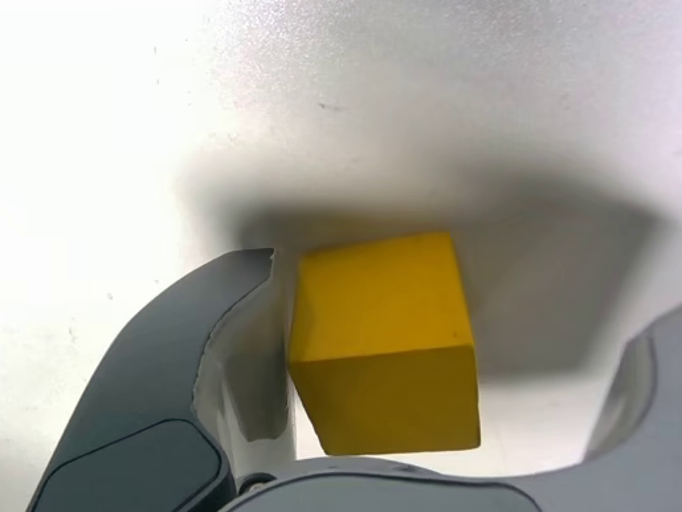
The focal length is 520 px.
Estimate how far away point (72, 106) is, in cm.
12.2
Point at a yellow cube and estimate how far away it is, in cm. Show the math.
Location: (382, 346)
Edge pixels: (289, 355), (471, 339)
Size in the image = √((471 - 289)² + (355 - 339)²) = 183 px
Actual size ≈ 3.8 cm
Distance from the camera = focal length · actual size / size in the image = 520 · 3.8 / 183 = 10.8 cm
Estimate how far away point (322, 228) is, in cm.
13.8
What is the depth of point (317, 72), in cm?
11.0
